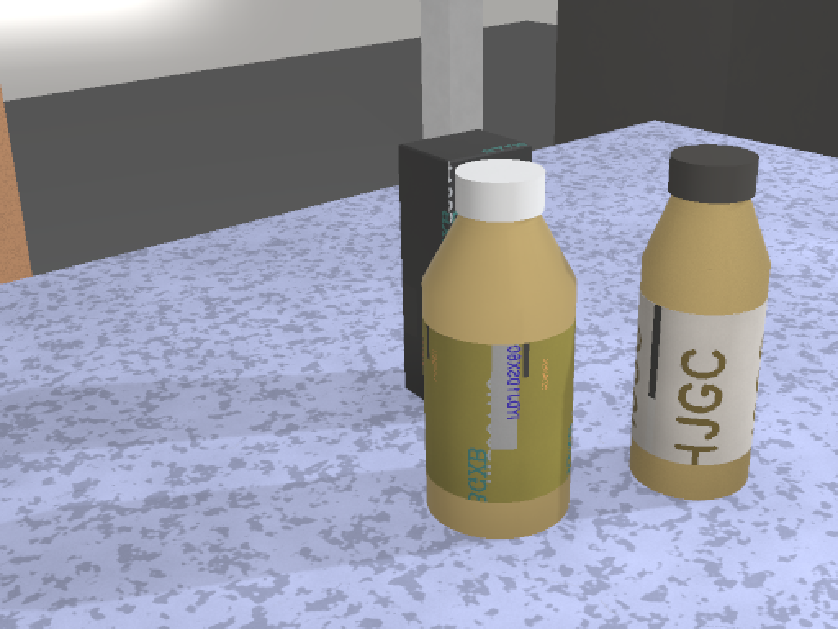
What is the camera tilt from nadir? 67 degrees
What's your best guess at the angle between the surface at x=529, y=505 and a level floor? 89 degrees
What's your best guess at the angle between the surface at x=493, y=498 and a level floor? 89 degrees
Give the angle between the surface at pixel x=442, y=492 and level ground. 89 degrees
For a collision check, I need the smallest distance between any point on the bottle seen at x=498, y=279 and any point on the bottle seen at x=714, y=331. 0.03 meters
